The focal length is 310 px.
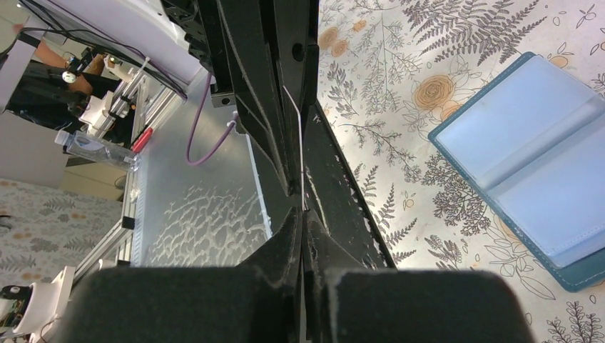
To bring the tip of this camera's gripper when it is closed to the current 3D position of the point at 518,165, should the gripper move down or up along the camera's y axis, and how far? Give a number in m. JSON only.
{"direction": "up", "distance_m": 0.025}

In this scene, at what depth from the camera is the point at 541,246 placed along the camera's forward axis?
0.642 feet

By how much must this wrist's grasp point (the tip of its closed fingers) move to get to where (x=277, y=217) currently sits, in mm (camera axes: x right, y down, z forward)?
(-35, 35, 237)

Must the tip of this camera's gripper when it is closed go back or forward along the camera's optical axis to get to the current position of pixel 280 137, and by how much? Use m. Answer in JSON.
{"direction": "forward", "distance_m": 0.028}

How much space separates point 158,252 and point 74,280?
381mm

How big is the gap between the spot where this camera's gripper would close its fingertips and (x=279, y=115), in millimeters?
60

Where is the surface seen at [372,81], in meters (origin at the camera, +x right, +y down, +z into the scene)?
(0.080, -0.113, 0.369)

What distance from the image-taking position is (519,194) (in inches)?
8.59

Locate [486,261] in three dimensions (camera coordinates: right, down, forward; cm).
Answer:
(13.5, 6.4, 22.8)

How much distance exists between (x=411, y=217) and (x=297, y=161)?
147mm

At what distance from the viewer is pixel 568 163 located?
206 mm

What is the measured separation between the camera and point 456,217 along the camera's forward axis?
9.98 inches

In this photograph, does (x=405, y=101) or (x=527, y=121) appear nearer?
(x=527, y=121)

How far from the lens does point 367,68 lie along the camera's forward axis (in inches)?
15.02

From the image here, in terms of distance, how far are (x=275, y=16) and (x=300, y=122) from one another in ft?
0.187

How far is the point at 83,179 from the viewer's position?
7.381 ft

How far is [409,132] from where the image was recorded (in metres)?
0.311

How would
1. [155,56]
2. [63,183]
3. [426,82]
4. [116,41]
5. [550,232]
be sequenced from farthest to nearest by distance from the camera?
[63,183] > [155,56] > [116,41] > [426,82] > [550,232]

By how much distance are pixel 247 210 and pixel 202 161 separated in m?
0.185

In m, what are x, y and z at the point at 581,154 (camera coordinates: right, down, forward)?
(0.183, -0.014, 0.203)

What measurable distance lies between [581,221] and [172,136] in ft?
2.409

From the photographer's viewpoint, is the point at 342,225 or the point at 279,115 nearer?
the point at 279,115

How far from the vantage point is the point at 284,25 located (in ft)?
0.533

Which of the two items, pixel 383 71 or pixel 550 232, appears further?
pixel 383 71

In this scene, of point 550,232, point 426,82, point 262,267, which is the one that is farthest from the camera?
point 426,82

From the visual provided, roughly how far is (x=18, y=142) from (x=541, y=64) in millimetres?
2617

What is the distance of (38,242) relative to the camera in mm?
1680
